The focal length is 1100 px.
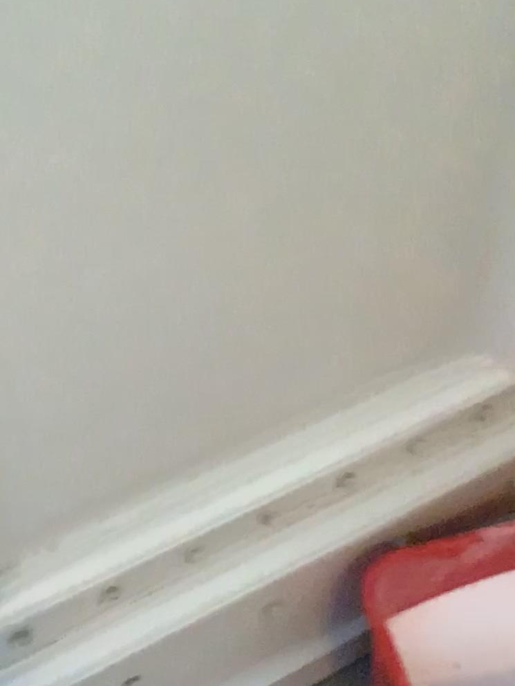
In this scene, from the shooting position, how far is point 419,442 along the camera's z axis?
1132mm

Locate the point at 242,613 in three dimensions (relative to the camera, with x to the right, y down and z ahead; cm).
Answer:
(-2, 29, 116)

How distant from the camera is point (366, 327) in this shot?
973 millimetres

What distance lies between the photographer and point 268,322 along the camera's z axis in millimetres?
896

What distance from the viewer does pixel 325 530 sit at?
1116mm

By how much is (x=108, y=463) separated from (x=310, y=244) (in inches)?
9.6

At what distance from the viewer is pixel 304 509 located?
1101 mm

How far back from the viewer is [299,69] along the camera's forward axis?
740mm

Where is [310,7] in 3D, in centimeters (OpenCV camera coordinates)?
(3, -21, 71)

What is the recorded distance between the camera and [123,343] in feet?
2.70

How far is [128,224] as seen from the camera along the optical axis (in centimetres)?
75

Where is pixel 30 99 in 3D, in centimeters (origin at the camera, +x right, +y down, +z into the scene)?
(-13, -14, 65)

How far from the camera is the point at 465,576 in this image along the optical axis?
122 cm
